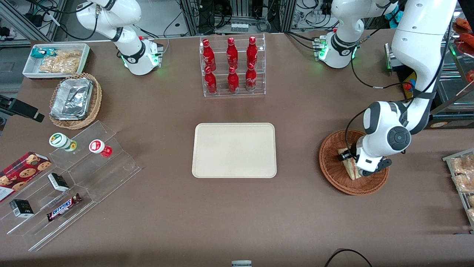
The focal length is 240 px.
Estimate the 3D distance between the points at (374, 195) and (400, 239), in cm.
17.7
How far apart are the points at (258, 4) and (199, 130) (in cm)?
141.4
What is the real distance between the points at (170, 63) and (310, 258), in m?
1.148
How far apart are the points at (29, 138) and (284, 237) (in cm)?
128.5
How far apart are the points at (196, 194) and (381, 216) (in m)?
0.768
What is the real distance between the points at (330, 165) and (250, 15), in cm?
163.1
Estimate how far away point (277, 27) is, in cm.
235.1
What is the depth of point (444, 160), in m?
1.058
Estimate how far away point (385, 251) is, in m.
0.935
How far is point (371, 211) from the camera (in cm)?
99.6
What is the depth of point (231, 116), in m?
1.189
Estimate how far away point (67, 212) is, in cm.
103.0
